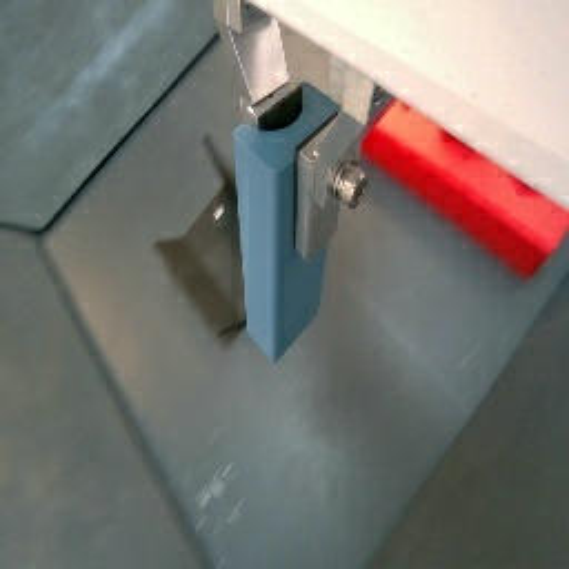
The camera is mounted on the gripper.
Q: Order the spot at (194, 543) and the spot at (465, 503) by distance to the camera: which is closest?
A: spot at (465, 503)
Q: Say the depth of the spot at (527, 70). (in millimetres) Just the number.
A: 60
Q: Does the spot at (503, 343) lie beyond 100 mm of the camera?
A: Yes
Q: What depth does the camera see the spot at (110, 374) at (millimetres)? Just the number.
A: 402
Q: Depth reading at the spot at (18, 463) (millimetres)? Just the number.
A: 312
